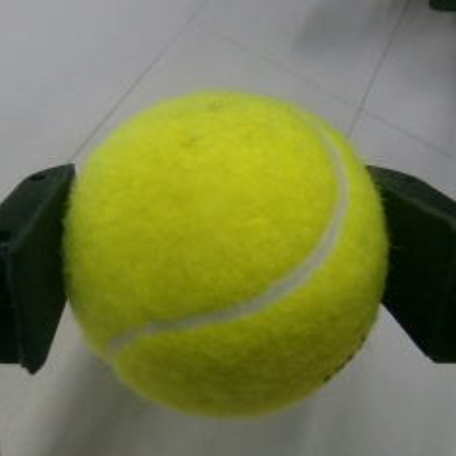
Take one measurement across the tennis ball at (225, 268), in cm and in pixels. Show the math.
True size ≈ 5.2 cm
Opposite edges: (225, 93), (225, 414)
Size in the image = 414 - 93 = 321 px
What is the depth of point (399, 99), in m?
0.21
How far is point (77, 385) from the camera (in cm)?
12.7
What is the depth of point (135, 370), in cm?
6.7
